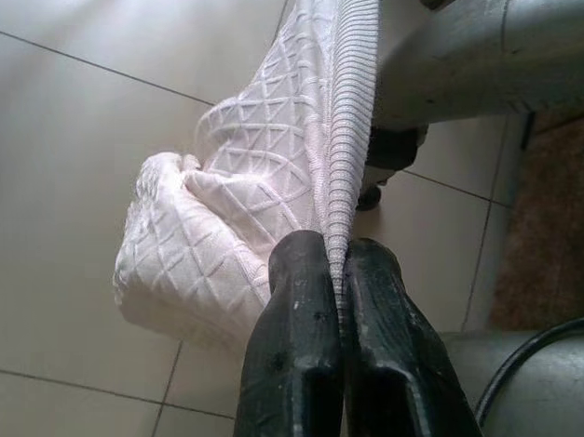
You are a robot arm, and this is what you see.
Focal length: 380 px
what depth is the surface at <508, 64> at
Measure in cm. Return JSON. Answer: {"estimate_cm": 26.1}
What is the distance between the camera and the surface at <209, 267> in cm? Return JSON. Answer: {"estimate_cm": 13.5}
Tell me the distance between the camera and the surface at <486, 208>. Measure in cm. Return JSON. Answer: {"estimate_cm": 87.6}
